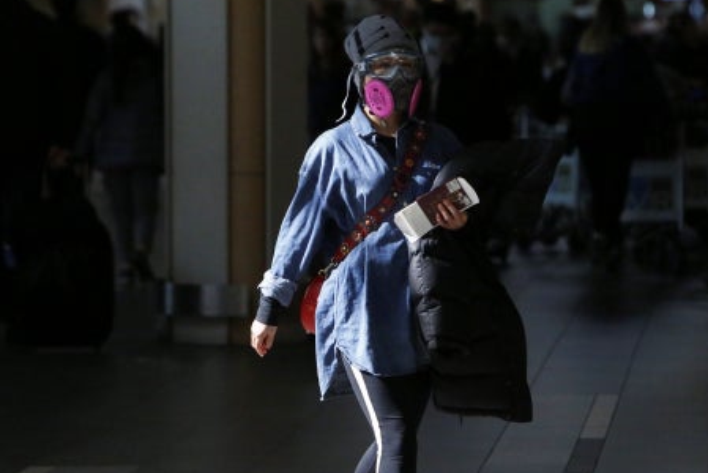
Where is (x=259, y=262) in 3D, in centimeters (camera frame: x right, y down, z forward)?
(-50, 14, 1290)

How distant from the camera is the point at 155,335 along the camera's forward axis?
13.4 meters

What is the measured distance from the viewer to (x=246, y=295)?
12.8 metres

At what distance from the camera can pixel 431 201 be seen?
21.5 feet

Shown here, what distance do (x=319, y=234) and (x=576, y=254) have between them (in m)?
12.0

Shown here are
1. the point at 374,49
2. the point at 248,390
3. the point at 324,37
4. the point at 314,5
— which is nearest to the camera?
the point at 374,49

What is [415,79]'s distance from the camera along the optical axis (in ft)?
22.1

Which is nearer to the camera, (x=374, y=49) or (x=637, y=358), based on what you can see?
(x=374, y=49)

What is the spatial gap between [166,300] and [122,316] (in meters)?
1.49

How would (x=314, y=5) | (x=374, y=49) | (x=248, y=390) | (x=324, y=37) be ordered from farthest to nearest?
(x=314, y=5)
(x=324, y=37)
(x=248, y=390)
(x=374, y=49)

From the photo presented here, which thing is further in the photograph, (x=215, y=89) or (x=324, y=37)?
(x=324, y=37)

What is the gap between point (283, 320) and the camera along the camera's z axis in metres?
12.9

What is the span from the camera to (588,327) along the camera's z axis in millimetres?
13675

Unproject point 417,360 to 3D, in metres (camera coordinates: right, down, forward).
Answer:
(0.17, 0.34, 6.68)

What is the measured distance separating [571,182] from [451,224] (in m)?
12.6

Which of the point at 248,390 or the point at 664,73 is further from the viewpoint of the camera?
the point at 664,73

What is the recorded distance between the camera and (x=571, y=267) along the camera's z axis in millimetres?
17548

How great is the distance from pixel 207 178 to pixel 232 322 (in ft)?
2.54

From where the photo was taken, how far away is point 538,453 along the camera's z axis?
9.36 m

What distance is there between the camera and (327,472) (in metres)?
8.99

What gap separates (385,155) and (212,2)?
6120mm

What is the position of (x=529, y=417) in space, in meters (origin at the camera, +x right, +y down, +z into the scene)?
(0.48, 0.49, 6.60)

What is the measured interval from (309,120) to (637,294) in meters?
2.71
